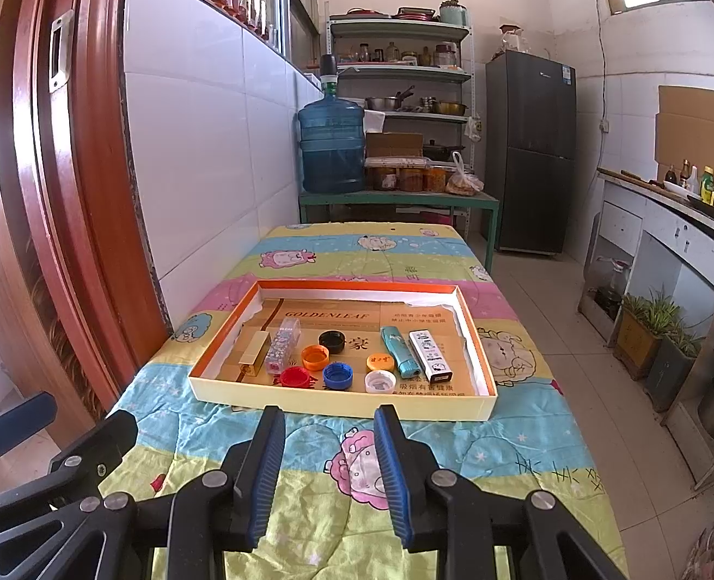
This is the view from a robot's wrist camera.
Input: Estimate depth: the cartoon-print cloth located at (525, 438).
A: 0.435 m
B: 0.098 m
C: 0.265 m
D: 0.161 m
Output: C
Input: Which one is less deep in the scene, pixel (184, 414) or pixel (349, 46)?
A: pixel (349, 46)
B: pixel (184, 414)
Output: B
Input: Tell me which of pixel (323, 553) and the shallow box located at (341, 402) sits nearer to the lens.
A: pixel (323, 553)
B: the shallow box located at (341, 402)
Output: A
